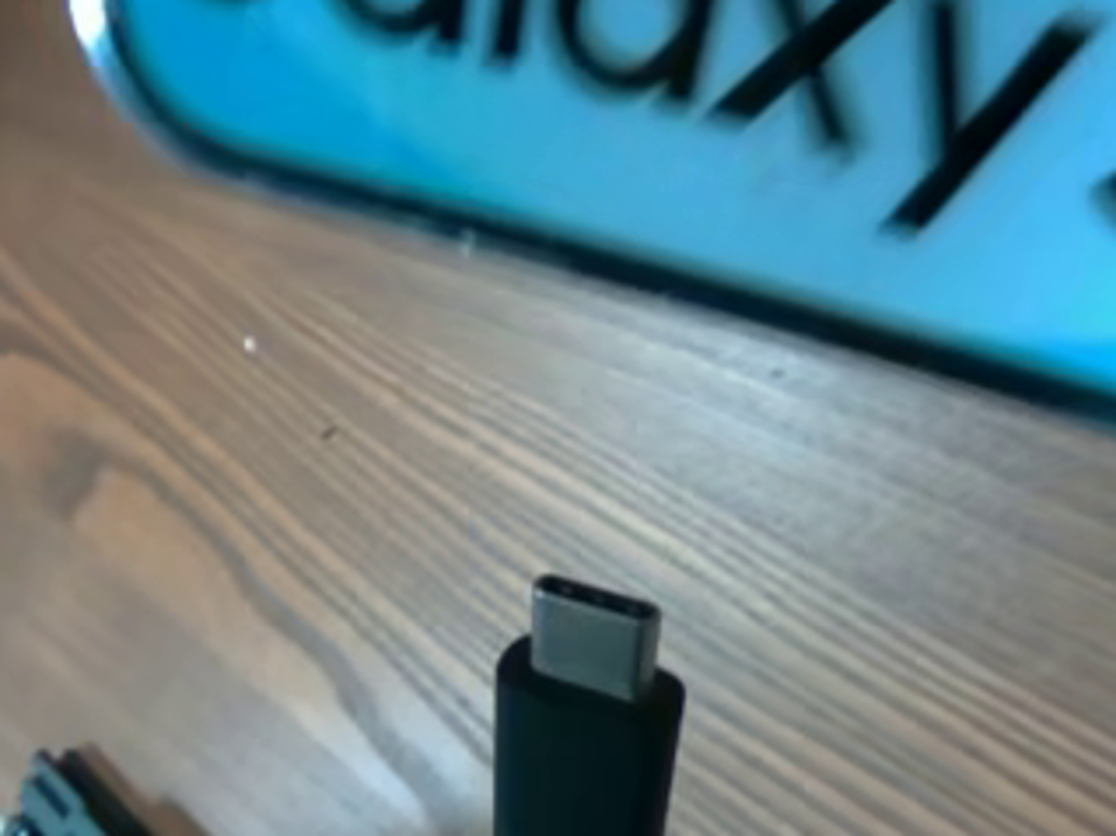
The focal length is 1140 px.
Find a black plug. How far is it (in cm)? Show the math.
Pixel: (585, 690)
Endpoints: (494, 766), (669, 774)
Size in pixels = sqrt((669 - 494)**2 + (774 - 766)**2) = 175 px
True size ~ 1.3 cm
Distance = focal length * true size / size in pixels = 1140 * 1.3 / 175 = 8.5 cm
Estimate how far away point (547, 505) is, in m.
0.39
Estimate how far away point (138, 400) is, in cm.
52.7
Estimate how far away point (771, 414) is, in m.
0.35
